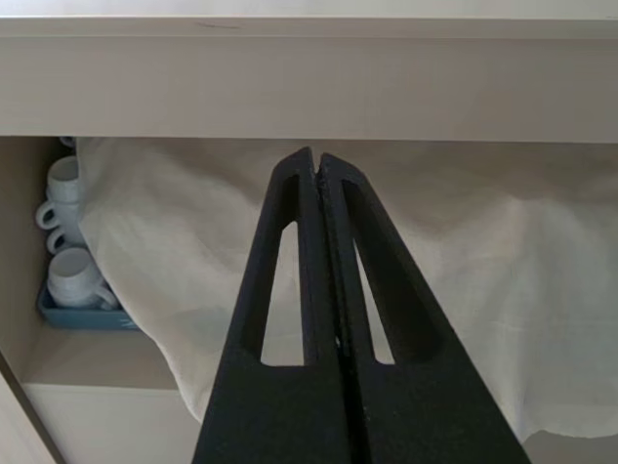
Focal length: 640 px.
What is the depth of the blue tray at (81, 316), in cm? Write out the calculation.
Physical size ≈ 12.5 cm
Endpoints: (37, 303), (128, 330)
Size in pixels = √((128 - 37)² + (330 - 303)²) = 95 px
Depth = focal length · physical size / size in pixels = 640 · 12.5 / 95 = 84.2 cm
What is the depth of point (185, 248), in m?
0.762
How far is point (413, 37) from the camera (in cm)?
43.0
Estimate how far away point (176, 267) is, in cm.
76.8
